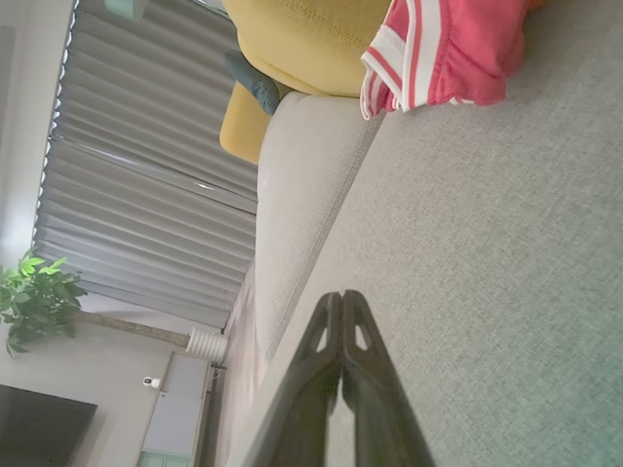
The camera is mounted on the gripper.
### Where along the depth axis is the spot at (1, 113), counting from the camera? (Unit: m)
Close to 3.287 m.

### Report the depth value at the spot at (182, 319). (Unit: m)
Somewhere near 4.375 m.

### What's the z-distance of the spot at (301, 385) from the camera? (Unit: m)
Maybe 0.070 m.

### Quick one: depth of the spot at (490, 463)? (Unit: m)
0.135 m from the camera.

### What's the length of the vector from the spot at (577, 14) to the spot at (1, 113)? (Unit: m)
Looks like 4.198 m.

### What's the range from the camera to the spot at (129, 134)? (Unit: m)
Somewhere near 3.692 m.

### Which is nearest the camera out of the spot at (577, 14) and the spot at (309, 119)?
The closer one is the spot at (577, 14).

